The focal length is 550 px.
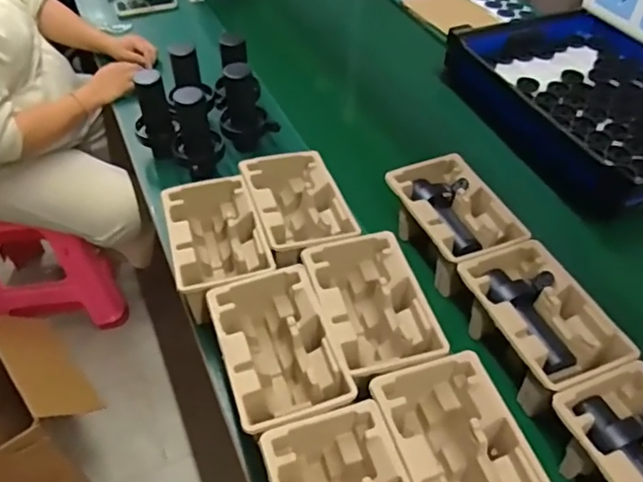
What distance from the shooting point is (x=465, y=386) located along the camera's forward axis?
699 mm

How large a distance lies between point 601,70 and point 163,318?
135.3 cm

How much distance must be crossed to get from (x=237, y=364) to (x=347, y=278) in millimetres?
255

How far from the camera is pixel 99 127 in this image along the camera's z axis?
64.72 inches

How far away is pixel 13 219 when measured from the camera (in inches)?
49.28

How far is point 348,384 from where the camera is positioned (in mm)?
678

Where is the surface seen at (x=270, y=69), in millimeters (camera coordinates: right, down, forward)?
(-181, -599, 1972)

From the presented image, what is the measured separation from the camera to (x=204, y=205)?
93.8 cm

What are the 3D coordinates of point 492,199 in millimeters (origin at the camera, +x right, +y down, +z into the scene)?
(279, -66, 918)

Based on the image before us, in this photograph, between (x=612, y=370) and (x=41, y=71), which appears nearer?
(x=612, y=370)

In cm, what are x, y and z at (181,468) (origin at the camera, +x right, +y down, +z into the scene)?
(-37.3, 60.5, 143.8)

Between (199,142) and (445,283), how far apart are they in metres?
0.536

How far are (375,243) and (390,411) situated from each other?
0.276 m

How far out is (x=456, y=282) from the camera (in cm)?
88.0

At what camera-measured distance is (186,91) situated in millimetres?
968

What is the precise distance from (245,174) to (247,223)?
0.088 meters

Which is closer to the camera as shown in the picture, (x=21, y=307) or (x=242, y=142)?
(x=242, y=142)

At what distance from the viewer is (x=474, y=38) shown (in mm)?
1306

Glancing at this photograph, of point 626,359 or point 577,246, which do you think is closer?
point 626,359

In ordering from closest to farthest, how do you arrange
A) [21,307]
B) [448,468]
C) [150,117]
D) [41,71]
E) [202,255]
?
[448,468] → [202,255] → [150,117] → [41,71] → [21,307]

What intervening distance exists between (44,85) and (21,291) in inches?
25.00

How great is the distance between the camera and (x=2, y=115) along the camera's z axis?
3.603 ft

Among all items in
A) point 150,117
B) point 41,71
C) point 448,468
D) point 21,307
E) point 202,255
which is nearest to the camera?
point 448,468
